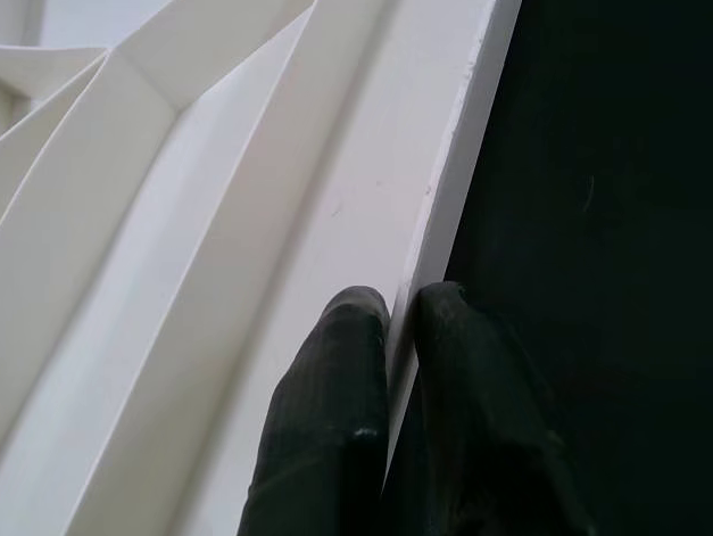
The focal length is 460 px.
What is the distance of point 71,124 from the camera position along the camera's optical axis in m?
0.198

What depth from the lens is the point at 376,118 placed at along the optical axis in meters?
0.167

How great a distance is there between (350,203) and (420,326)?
0.086m

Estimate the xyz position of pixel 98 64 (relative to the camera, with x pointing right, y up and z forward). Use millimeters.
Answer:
(-115, 91, 203)

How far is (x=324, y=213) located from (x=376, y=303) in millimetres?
85

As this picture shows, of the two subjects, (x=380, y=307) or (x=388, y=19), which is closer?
(x=380, y=307)

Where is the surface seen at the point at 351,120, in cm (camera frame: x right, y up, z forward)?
(-0.2, 5.5, 17.0)

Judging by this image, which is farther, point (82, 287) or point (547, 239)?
point (82, 287)

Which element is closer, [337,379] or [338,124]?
[337,379]

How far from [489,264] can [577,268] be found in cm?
2.1

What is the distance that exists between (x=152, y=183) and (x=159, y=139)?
0.025 metres

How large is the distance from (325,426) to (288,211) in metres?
0.114

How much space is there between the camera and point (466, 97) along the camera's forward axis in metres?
0.109

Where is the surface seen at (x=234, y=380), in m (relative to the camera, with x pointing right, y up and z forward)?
(-0.039, -0.036, 0.147)

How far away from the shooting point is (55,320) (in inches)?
8.28

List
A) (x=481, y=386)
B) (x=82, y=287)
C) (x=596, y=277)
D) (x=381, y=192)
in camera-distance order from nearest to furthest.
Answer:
(x=481, y=386) < (x=596, y=277) < (x=381, y=192) < (x=82, y=287)

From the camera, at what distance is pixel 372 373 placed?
0.209 feet

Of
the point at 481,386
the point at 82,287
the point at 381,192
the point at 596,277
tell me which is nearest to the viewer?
the point at 481,386

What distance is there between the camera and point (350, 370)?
0.063 meters

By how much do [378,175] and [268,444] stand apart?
0.382ft

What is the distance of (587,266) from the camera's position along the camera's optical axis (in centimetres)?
11.2

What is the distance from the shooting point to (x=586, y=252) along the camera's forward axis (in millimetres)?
113

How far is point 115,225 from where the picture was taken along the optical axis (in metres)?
0.225
